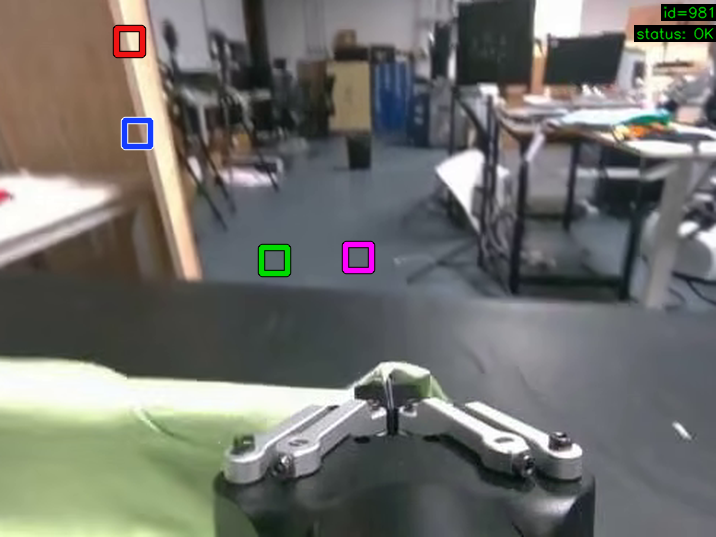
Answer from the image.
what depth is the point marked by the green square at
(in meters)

2.87

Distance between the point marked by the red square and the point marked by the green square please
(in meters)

2.00

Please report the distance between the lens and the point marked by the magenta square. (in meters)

2.86

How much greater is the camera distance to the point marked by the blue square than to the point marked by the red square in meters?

0.50

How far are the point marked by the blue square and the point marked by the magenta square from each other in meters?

1.62

